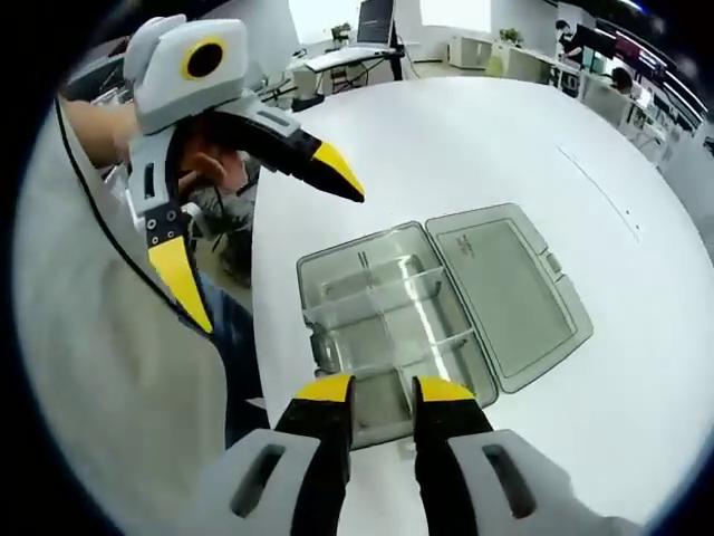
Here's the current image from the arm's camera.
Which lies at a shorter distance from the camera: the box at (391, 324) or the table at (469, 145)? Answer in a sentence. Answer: The box is the nearer one.
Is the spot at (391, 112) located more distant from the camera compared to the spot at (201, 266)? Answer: No.
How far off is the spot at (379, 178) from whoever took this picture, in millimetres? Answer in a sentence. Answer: It's 312 millimetres away.
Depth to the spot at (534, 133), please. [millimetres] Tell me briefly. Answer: 349 millimetres from the camera.
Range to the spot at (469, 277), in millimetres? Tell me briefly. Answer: Approximately 199 millimetres.
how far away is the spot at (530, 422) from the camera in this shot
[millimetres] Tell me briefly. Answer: Roughly 142 millimetres.
